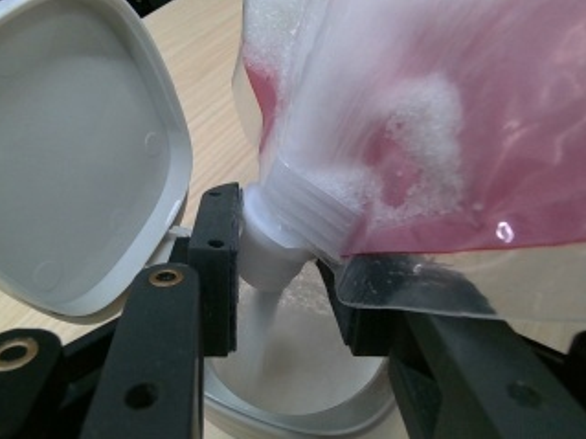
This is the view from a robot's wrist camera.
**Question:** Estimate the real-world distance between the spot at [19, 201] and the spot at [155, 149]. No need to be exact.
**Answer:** The distance is about 0.05 m.

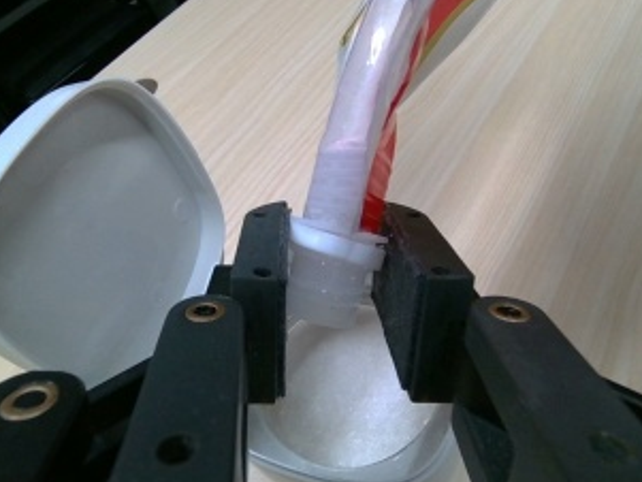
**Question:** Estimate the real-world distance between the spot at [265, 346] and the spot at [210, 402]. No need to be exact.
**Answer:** The distance is about 0.03 m.

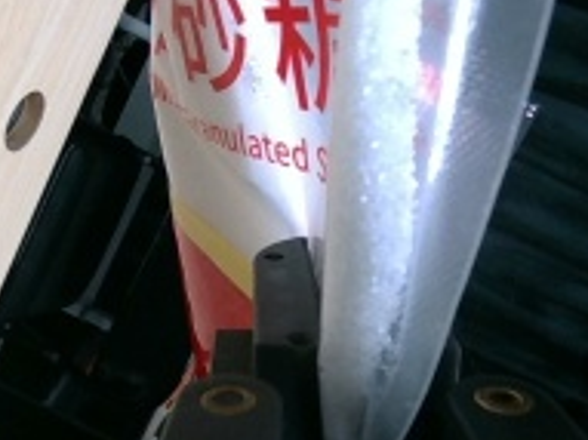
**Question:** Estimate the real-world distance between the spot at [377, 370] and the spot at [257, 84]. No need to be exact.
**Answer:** The distance is about 0.07 m.

